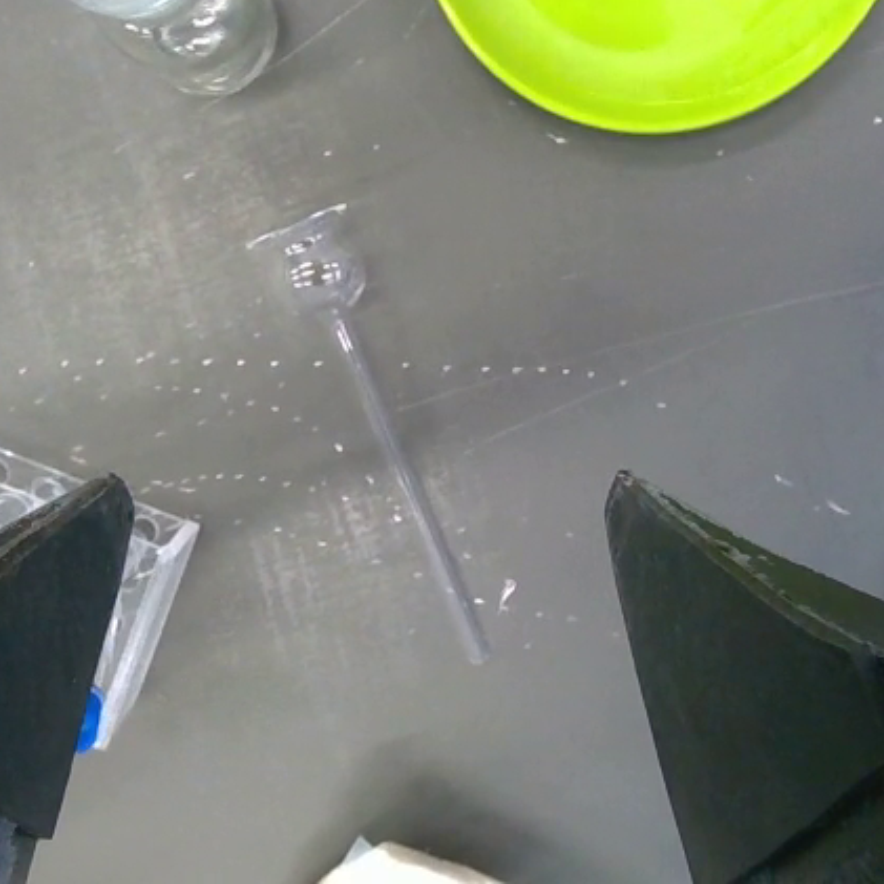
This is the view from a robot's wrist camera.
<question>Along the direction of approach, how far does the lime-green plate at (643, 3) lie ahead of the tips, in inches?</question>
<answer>7.2 in</answer>
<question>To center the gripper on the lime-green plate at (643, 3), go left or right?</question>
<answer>Right</answer>
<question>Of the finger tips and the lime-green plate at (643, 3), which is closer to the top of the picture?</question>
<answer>The lime-green plate at (643, 3)</answer>
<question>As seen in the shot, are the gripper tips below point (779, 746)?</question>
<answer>No</answer>
